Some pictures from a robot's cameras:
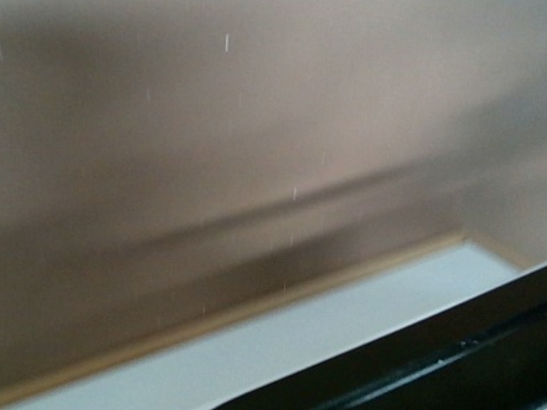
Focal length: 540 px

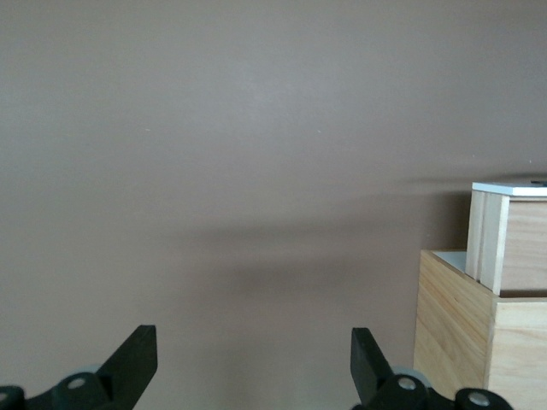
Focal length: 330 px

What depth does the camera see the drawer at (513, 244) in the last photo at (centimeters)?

I'd say 41.0 cm.

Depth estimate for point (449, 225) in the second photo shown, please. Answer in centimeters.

57.0 cm or so.

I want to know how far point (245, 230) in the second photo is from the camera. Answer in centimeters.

Its depth is about 57.2 cm.

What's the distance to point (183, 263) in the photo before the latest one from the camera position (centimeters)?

Around 28.4 cm.

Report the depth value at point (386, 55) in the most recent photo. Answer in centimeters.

Close to 51.7 cm.

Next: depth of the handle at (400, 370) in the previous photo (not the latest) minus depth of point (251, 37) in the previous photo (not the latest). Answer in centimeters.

That's about -10.8 cm.

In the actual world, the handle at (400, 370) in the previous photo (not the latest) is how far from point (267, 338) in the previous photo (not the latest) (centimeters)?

About 16.1 cm.

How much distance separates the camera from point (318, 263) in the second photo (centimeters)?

I'd estimate 58.3 cm.

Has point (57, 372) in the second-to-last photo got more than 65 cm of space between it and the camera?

No

